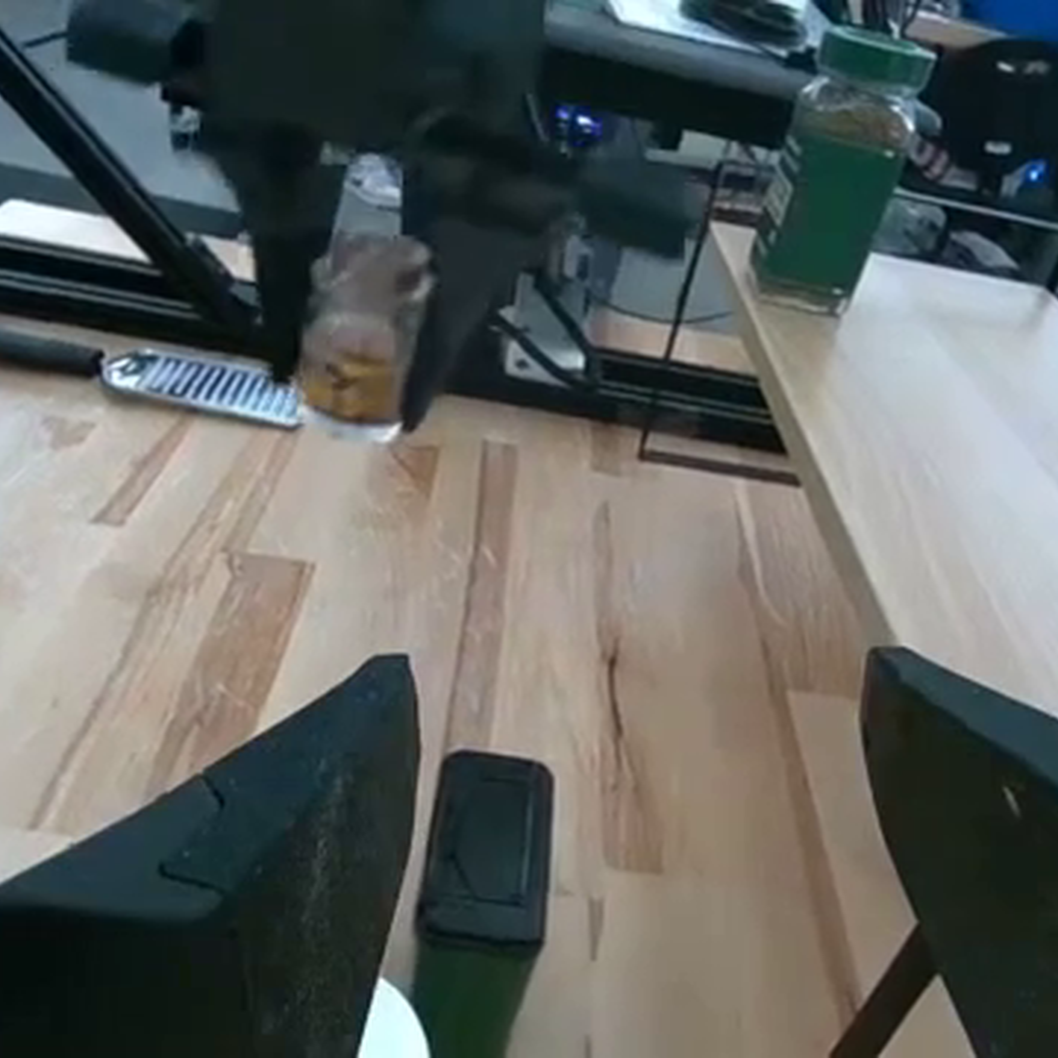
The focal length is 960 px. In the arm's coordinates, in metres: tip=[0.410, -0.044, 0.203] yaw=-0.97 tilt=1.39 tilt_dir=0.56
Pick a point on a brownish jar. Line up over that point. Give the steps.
Brownish jar: at (357, 330)
Spot straight below the gripper: below the picture
Error right in the picture: about -0.065 m
Error up in the picture: about 0.192 m
Picture right, in the arm's axes = (cos(yaw), sin(yaw)) = (cos(-0.97), sin(-0.97)) = (0.565, -0.825)
Picture up, in the arm's axes = (-sin(yaw), cos(yaw)) = (0.825, 0.565)
Move = error right * picture right + error up * picture up = -0.065 * (0.565, -0.825) + 0.192 * (0.825, 0.565) = (0.122, 0.162) m
Goal = tip + move = (0.410, -0.044) + (0.122, 0.162) = (0.532, 0.118) m
Distance to move = sqrt(0.122^2 + 0.162^2) = 0.203 m
Lined up to begin with (within 0.02 m)? 0.203 >= 0.02, so no
